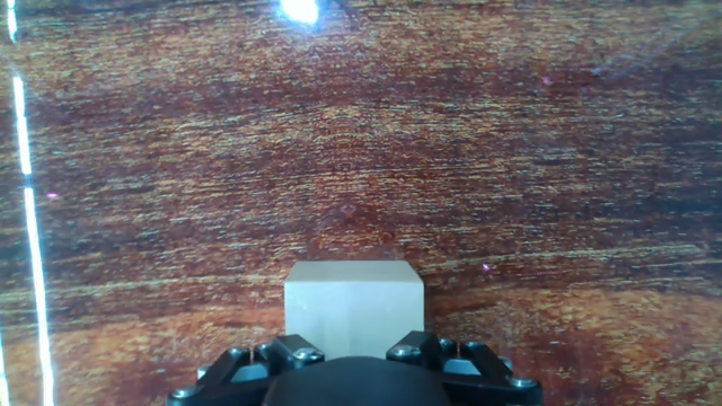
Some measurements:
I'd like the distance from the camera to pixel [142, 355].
10.6 inches.
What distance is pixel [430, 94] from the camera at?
10.6 inches.
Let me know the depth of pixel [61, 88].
10.4 inches.
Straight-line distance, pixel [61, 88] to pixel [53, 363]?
5.6 inches.
